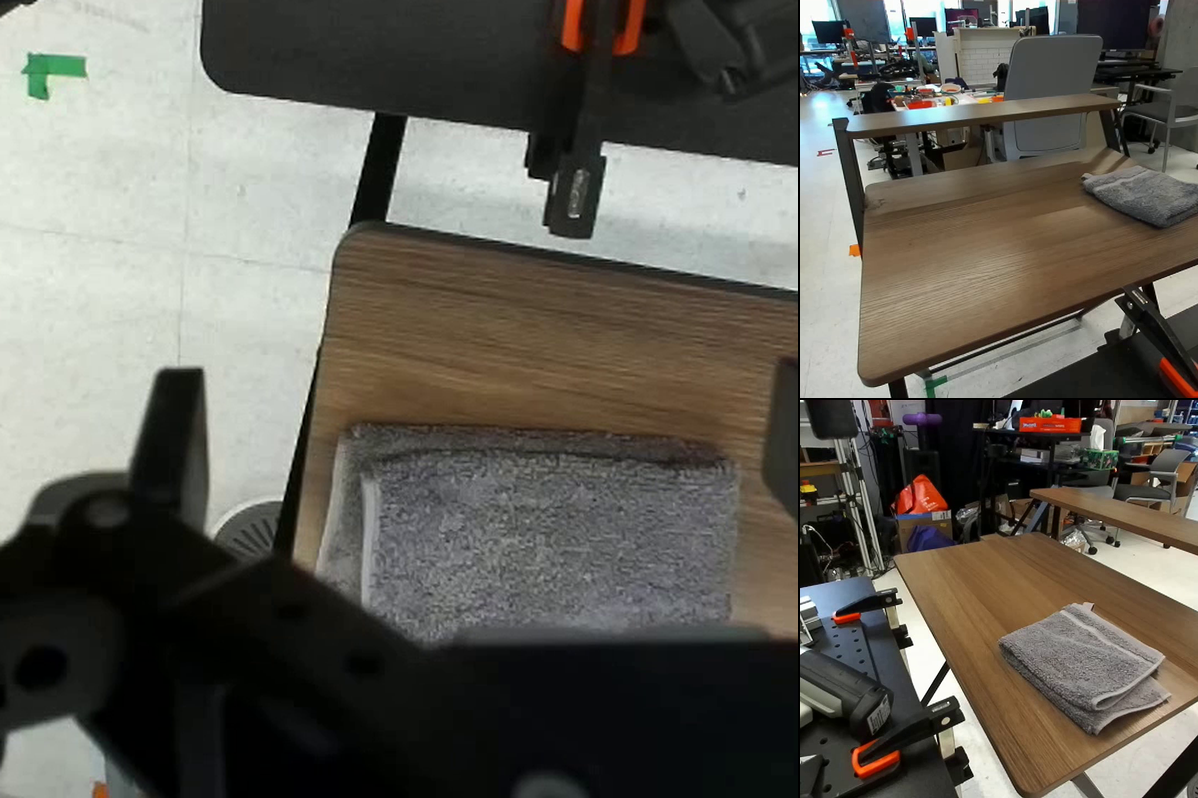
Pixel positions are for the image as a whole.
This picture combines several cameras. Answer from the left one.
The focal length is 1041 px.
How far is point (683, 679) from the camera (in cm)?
9.0
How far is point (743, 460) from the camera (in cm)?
47.0
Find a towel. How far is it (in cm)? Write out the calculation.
Position in the image: (558, 530)
Edges: (323, 529), (735, 544)
Apparent size = sqrt((735 - 323)**2 + (544 - 529)**2) = 412 px
Real size ~ 18.4 cm
Distance = focal length * real size / apparent size = 1041 * 18.4 / 412 = 46.5 cm
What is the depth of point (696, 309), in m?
0.449
